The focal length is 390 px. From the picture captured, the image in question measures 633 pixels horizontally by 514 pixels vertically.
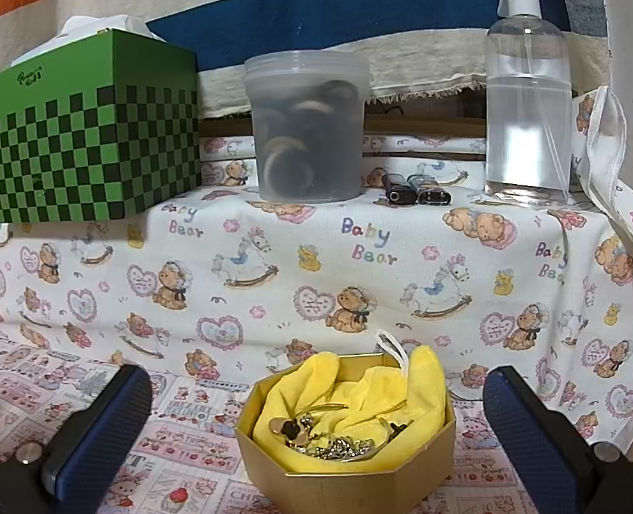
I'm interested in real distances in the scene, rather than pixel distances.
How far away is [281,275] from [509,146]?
0.646 feet

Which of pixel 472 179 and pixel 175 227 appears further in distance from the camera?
pixel 472 179

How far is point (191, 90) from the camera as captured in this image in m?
0.33

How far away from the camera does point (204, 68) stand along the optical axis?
32.6 cm

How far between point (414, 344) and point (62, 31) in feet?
1.50

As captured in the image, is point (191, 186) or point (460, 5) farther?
point (191, 186)

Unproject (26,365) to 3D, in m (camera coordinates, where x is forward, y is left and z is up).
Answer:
(0.291, 0.279, -0.105)

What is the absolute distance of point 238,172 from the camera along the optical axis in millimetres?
359

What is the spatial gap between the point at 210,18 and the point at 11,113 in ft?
0.64

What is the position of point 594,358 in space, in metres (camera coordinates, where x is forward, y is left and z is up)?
(0.247, -0.221, -0.081)

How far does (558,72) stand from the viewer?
9.00 inches

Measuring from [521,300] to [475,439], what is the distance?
10.1cm

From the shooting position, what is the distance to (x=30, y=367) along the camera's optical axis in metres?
0.29

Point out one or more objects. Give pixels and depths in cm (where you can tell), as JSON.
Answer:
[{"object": "gold octagonal box", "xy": [347, 488], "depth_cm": 15.7}, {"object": "clear spray bottle", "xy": [529, 92]}, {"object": "lidded translucent tub", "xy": [305, 126], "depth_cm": 25.1}]

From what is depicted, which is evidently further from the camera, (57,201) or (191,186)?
(191,186)

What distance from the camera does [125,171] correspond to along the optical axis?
0.785 feet

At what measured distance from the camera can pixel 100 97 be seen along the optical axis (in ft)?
0.71

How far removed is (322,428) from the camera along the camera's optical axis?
0.736 feet
